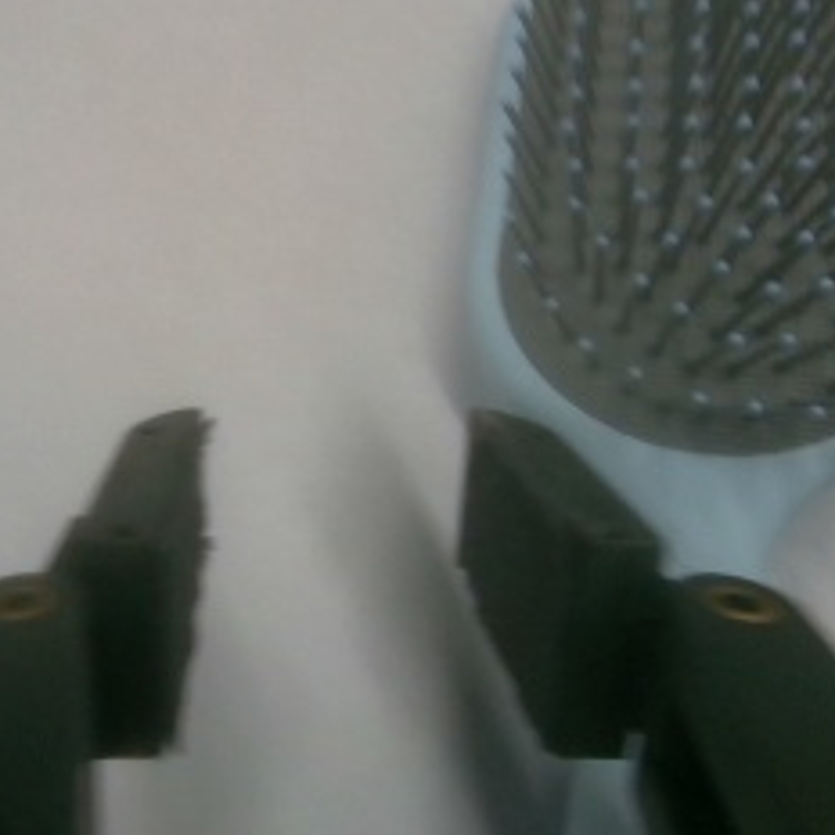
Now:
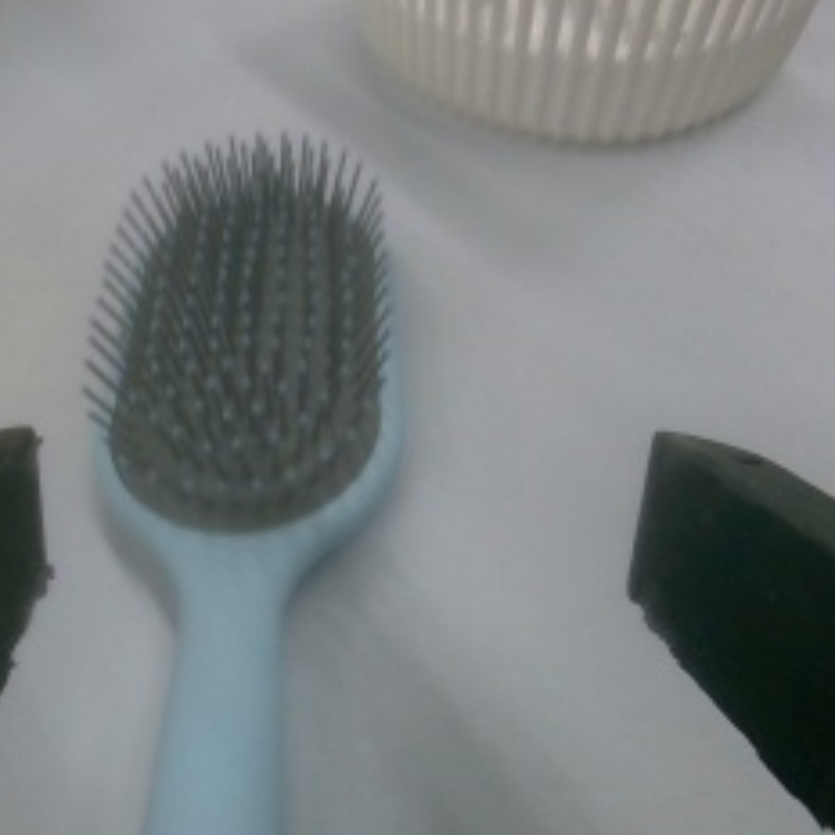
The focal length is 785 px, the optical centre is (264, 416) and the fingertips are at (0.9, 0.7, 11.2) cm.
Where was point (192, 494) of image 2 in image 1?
[640, 389]
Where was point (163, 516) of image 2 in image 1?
[586, 408]
